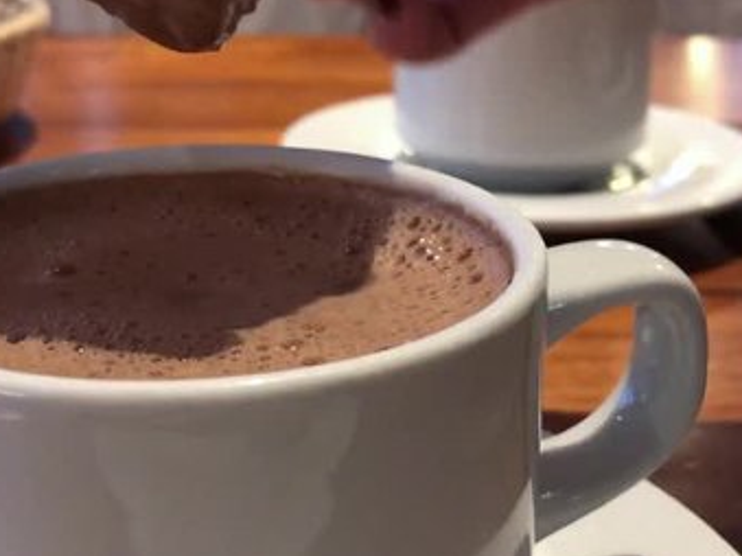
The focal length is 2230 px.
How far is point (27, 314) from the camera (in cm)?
28.1
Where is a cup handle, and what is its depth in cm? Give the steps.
Pixel: (642, 386)
Opposite edges: (598, 506), (644, 248)
Apparent size = √((644 − 598)² + (506 − 248)²) = 262 px
Actual size ≈ 3.4 cm
Distance = focal length × actual size ÷ apparent size = 2230 × 3.4 ÷ 262 = 28.9 cm
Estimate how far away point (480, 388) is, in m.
0.263
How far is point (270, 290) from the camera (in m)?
0.289
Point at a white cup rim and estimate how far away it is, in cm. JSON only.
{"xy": [176, 390], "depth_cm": 25.1}
